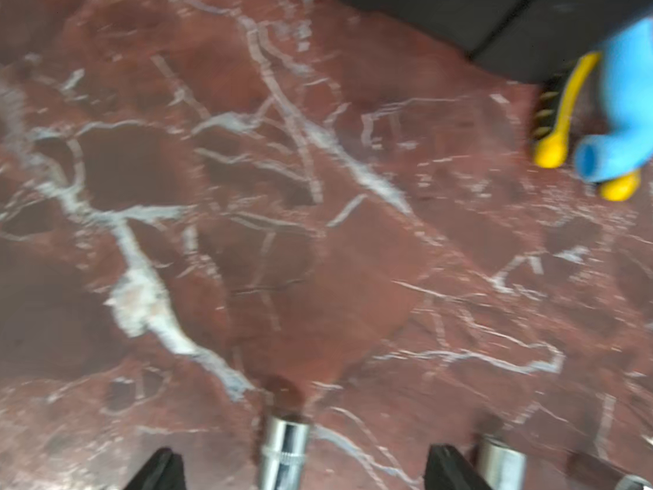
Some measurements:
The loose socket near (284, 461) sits 62 mm from the gripper's fingertips.
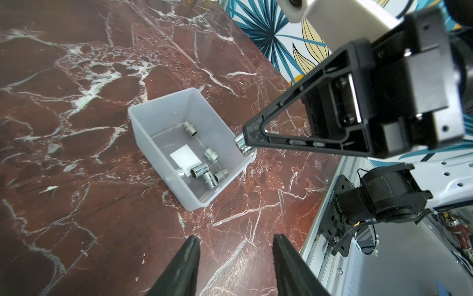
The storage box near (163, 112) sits 214 mm from the gripper's fingertips.
